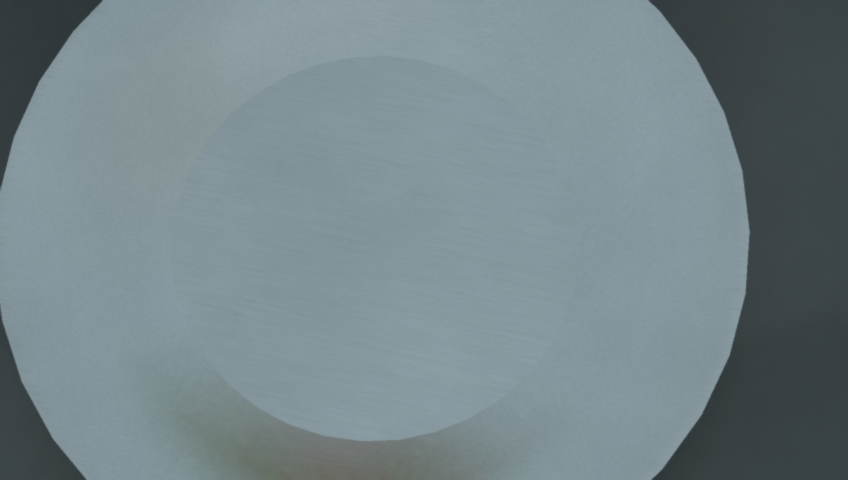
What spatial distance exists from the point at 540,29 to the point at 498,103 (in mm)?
24

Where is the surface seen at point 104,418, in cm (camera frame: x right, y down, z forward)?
(-8.2, 4.6, 36.2)

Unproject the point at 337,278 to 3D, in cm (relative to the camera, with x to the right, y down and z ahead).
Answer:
(-2.4, 1.1, 39.0)

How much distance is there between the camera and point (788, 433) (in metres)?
0.379

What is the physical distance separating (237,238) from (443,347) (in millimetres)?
66

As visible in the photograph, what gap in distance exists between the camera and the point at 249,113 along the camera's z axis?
0.406 meters

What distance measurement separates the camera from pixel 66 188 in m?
0.384

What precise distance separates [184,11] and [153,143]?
39 mm

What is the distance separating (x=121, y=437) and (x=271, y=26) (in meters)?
0.127

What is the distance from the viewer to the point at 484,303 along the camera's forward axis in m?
0.387

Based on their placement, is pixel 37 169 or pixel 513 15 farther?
pixel 513 15

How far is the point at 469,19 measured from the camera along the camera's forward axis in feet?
1.344

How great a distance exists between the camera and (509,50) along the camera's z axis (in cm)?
40.8

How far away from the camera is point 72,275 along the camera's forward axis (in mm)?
377

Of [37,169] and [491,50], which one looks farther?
[491,50]

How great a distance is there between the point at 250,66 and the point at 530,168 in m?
0.086

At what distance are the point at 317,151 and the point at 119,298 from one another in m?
0.070

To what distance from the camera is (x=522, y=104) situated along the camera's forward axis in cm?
40.6

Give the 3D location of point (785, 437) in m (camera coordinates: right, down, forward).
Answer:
(0.097, 0.053, 0.379)

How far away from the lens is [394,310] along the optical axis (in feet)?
1.268
